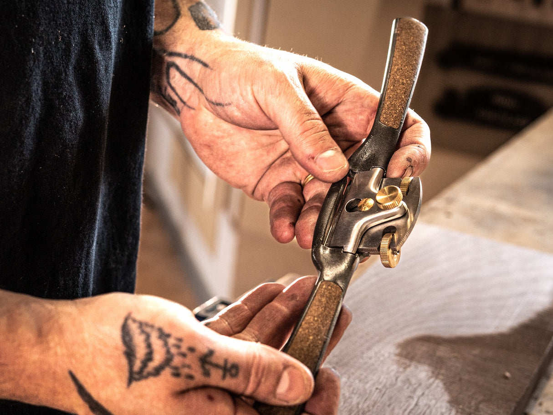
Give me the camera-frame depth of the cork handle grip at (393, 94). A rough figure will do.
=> About 0.47 m from the camera.
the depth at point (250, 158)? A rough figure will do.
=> Roughly 0.54 m.
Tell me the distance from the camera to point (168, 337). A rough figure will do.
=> Depth: 0.36 m.
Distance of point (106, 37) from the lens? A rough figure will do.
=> The camera is 0.45 m from point (106, 37).
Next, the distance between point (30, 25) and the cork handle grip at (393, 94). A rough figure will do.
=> Around 0.19 m.
